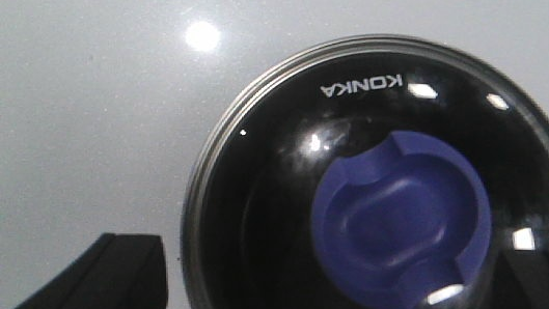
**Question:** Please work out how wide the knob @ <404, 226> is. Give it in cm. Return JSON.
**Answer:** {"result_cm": 6.1}

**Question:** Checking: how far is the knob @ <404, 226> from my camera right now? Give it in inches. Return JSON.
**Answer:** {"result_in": 6.8}

